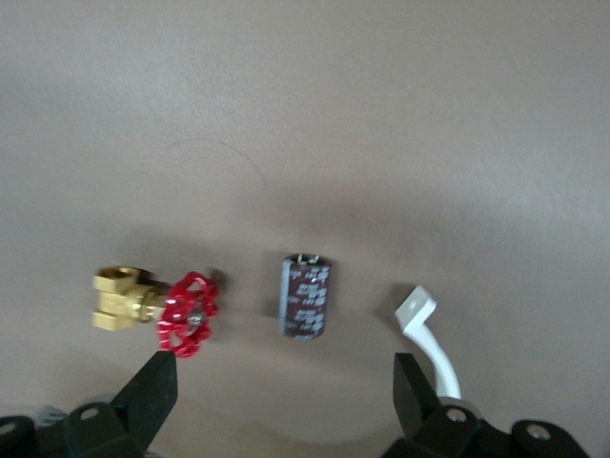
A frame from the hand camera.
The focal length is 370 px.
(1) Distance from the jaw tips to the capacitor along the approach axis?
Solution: 56 mm
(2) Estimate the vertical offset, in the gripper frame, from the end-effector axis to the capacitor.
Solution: up 20 mm
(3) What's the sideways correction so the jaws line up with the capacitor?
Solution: right 9 mm
